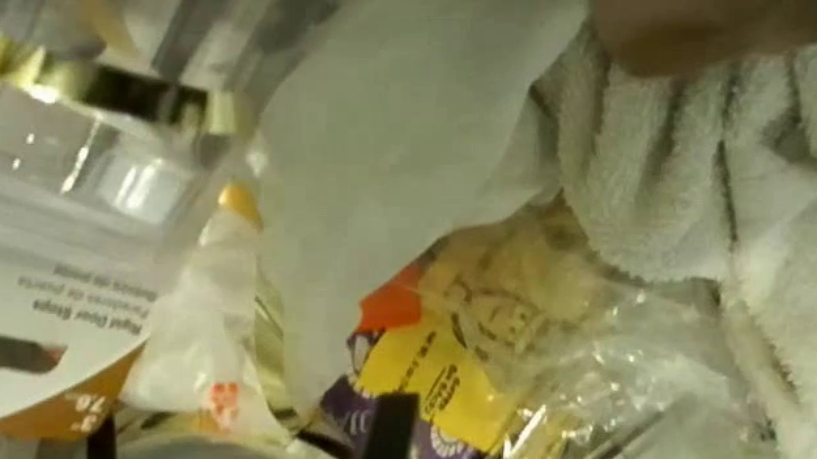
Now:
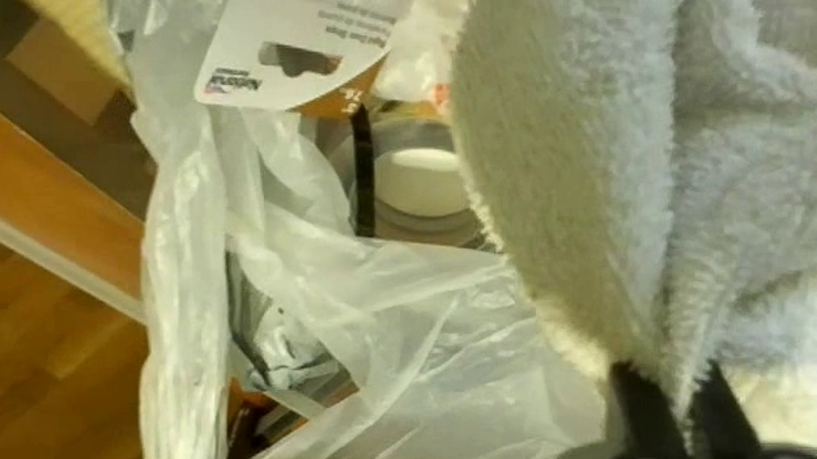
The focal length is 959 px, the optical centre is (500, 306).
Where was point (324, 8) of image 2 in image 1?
[31, 274]
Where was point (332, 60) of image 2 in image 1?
[50, 352]
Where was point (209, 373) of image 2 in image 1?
out of view
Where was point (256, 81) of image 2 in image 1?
out of view
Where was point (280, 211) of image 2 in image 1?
out of view
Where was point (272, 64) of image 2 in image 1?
out of view
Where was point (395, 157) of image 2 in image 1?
out of view
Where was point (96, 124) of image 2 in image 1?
out of view
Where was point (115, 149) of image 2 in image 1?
out of view
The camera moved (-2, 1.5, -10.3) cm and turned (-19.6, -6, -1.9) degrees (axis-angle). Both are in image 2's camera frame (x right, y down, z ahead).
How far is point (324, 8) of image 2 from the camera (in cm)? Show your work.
In image 1: (31, 274)
Lens distortion: small
With the camera's turn undone = (31, 274) rotated by (19.6, 6, 1.9) degrees = (128, -77)
Parallax in x = 128 - 324 = -196 px
Pixels from centre = 128 - 500 = -372 px
Depth = (focal length * move right - pixels from centre * move ahead) / parallax = (959 * (-2) - (-372) * (-10.3)) / (-196) = (-1918 - 3831.6) / (-196) = -5749.6 / (-196) = 29.3 cm
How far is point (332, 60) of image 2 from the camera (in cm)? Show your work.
In image 1: (50, 352)
Lens distortion: small
With the camera's turn undone = (50, 352) rotated by (19.6, 6, 1.9) degrees = (155, 7)
Parallax in x = 155 - 332 = -177 px
Pixels from centre = 155 - 500 = -345 px
Depth = (focal length * move right - pixels from centre * move ahead) / parallax = (959 * (-2) - (-345) * (-10.3)) / (-177) = (-1918 - 3553.5) / (-177) = -5471.5 / (-177) = 30.9 cm
